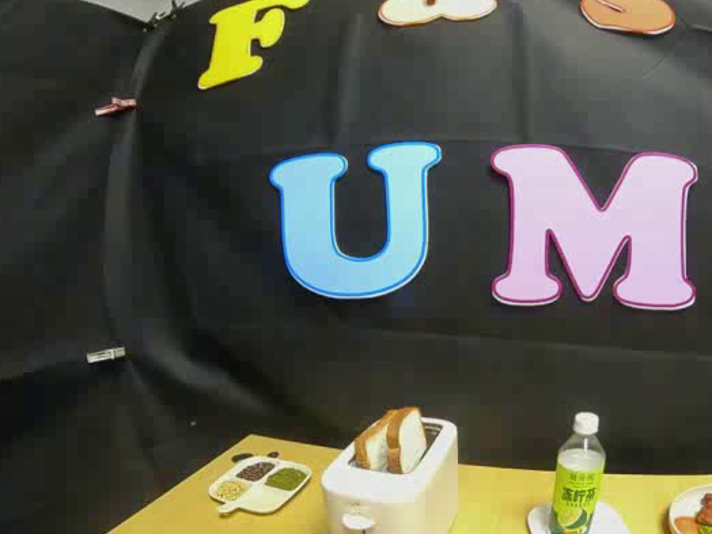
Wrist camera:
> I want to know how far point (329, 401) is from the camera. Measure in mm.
891 mm
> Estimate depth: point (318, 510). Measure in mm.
622 mm
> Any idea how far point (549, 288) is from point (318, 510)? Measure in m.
0.583 m
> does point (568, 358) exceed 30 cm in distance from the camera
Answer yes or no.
yes
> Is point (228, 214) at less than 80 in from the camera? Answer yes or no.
yes
